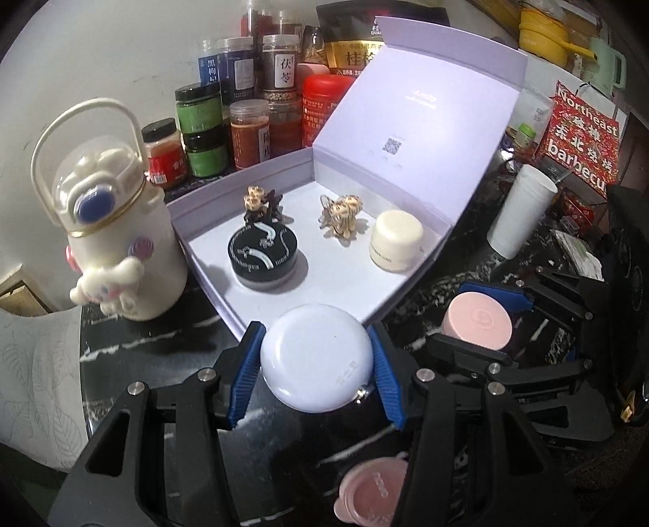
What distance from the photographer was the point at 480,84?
0.207 m

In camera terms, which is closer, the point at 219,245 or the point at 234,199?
the point at 219,245

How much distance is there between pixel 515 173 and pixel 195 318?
0.497 m

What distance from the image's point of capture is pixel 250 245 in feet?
0.755

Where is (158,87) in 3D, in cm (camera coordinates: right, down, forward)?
(-30.1, -32.8, 31.7)

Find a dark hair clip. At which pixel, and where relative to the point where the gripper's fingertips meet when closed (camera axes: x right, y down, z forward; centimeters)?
(261,204), offset (-6.1, -9.6, 13.9)

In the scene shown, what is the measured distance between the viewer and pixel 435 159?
0.801 feet

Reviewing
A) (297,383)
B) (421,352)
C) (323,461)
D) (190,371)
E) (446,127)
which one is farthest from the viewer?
(446,127)

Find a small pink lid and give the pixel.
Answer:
(371, 494)

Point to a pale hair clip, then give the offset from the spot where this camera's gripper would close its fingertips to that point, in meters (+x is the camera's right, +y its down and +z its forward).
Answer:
(340,214), offset (0.026, -0.083, 0.134)

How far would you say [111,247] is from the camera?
12.9 cm

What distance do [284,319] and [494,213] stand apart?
0.439m

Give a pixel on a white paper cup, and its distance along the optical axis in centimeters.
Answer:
(521,211), 24.6 centimeters

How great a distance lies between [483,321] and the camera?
129mm

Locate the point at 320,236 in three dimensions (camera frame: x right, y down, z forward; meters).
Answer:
(0.004, -0.027, 0.291)

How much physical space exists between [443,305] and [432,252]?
0.220 ft

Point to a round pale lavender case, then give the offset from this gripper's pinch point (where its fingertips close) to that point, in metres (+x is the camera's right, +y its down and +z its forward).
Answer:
(315, 357), offset (0.000, 0.005, -0.035)

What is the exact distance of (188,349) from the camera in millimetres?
192

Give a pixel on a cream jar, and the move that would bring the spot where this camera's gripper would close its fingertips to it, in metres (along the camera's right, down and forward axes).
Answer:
(396, 239), offset (0.076, -0.054, 0.098)

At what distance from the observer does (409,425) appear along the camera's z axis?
0.204ft

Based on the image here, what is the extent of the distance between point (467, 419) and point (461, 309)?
91 mm

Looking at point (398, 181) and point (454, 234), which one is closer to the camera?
point (398, 181)

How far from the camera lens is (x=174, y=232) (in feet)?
0.688
